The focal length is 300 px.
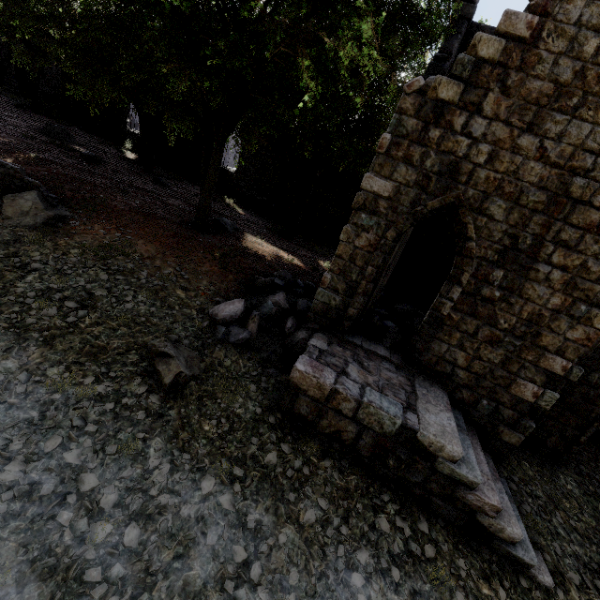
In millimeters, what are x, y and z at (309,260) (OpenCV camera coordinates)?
(479, -1938, 14594)

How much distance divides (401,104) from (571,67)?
9.52 ft

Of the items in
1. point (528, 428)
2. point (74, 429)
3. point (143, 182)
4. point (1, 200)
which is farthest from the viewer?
point (143, 182)

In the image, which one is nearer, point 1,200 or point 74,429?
point 74,429

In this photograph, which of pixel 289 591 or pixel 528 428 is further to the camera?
pixel 528 428

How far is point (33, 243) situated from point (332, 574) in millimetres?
9615

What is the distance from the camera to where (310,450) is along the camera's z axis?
587 cm

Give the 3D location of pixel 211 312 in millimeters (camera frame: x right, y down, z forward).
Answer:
(-2334, 333, 7902)

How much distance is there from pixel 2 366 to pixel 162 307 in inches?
121

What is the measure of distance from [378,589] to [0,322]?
8.08 meters

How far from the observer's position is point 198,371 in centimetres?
646

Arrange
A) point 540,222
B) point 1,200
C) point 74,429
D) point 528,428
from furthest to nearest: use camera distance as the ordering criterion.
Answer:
1. point 1,200
2. point 528,428
3. point 540,222
4. point 74,429

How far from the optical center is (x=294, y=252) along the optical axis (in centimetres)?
1475

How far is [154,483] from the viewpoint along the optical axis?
461cm

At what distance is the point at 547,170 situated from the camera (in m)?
5.88

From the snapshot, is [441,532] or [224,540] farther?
[441,532]

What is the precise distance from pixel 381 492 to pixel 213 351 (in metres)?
4.60

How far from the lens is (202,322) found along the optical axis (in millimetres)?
7641

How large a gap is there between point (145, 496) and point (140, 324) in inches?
144

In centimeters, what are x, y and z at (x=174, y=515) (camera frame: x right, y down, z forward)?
(-184, 316, 441)

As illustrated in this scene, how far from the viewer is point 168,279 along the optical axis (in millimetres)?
8438

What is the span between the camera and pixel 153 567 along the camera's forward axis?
3.86 metres

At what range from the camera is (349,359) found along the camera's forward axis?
7.07 meters
